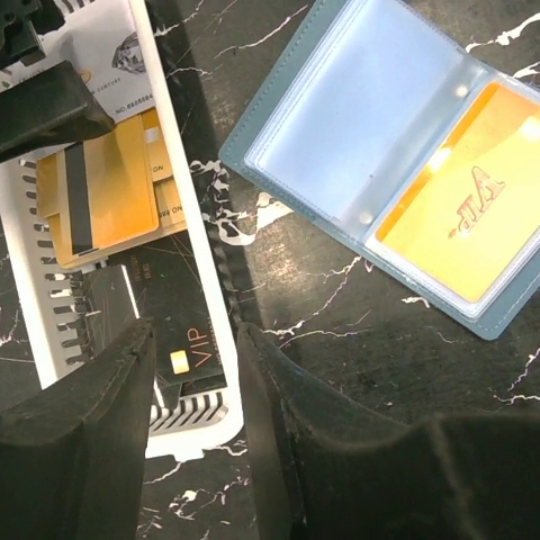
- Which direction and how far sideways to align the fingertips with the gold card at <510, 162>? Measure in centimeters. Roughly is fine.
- It's 14 centimeters to the right.
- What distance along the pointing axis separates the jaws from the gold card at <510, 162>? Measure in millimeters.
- About 92 millimeters, forward only.
